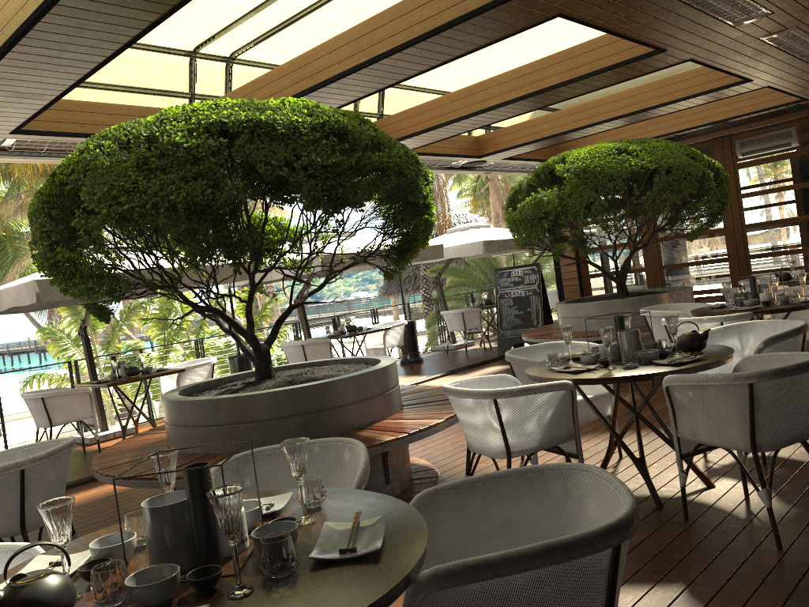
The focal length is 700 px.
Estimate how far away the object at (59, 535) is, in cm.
163.4
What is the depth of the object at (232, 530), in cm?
152.8
